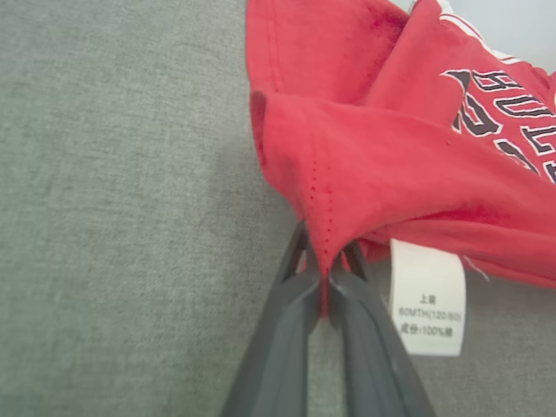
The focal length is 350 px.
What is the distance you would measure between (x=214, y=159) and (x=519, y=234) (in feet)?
0.425

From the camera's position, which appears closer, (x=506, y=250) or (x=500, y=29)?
(x=506, y=250)

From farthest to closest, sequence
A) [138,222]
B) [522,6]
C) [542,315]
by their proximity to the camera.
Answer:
[522,6], [542,315], [138,222]

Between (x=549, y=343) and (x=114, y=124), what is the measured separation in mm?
223

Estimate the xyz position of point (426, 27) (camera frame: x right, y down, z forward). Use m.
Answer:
(0.107, -0.131, 0.244)

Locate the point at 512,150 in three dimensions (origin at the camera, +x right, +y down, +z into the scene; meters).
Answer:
(0.165, -0.041, 0.231)

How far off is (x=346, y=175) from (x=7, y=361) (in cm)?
10.7

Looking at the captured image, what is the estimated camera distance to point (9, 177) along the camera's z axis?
0.389ft

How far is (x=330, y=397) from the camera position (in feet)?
0.377

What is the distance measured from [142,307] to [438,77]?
217 mm

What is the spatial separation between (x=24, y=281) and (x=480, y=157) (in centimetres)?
17.3

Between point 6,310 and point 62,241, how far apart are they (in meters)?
0.024

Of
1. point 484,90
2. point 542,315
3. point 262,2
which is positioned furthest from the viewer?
point 484,90

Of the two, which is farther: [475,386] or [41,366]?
[475,386]

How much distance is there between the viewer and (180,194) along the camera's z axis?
0.440 ft

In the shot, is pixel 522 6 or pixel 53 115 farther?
pixel 522 6

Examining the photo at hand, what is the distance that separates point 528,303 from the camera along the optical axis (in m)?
0.166

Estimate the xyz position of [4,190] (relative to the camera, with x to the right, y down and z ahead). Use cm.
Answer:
(-8.6, -0.6, 11.6)

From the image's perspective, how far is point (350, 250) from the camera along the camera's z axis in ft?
0.306

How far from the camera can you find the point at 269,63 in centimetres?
19.1

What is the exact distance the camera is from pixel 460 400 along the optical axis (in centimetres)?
12.9

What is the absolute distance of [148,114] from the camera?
0.148 metres

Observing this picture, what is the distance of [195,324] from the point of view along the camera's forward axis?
0.113 metres
